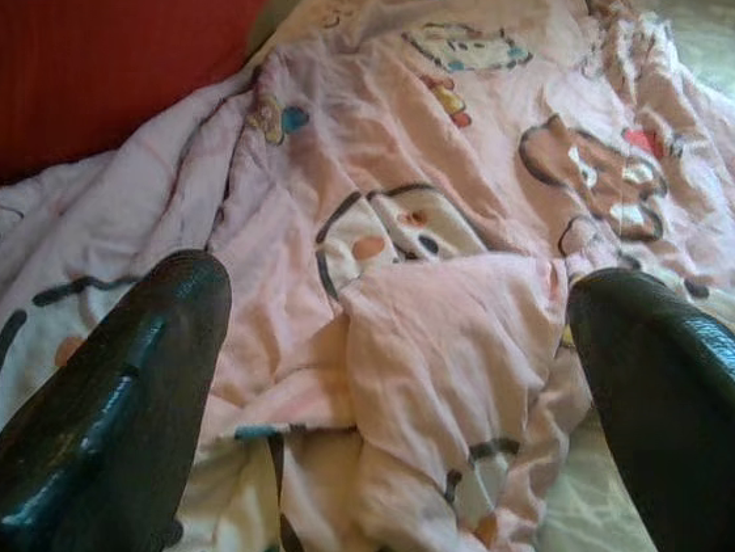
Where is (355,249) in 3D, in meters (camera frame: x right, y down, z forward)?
(-0.011, -0.023, 0.463)

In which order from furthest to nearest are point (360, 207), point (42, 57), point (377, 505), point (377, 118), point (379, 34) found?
1. point (379, 34)
2. point (377, 118)
3. point (360, 207)
4. point (42, 57)
5. point (377, 505)

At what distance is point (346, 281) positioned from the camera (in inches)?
17.38

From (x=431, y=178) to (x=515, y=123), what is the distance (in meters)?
0.186

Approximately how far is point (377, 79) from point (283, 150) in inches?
7.35

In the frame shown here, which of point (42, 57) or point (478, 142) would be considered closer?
point (42, 57)

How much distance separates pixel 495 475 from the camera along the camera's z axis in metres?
0.312

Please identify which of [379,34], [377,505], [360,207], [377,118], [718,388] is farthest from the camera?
[379,34]

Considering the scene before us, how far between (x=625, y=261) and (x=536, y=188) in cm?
14.7

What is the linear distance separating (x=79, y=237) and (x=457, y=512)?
0.294 meters

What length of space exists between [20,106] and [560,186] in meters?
0.463

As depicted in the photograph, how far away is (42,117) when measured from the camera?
0.374m

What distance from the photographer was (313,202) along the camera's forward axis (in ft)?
1.622

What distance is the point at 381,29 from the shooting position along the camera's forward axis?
753mm

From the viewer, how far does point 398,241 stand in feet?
1.561

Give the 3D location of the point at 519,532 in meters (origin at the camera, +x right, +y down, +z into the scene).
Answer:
(0.087, 0.147, 0.311)

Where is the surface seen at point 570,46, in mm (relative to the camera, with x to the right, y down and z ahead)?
(308, -349, 802)

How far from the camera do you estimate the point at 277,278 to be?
0.423 meters

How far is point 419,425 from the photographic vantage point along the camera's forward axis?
293 millimetres

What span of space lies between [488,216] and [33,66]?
0.370 meters

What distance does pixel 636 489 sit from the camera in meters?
0.086

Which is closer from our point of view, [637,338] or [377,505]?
[637,338]

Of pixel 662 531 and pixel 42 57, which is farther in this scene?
pixel 42 57
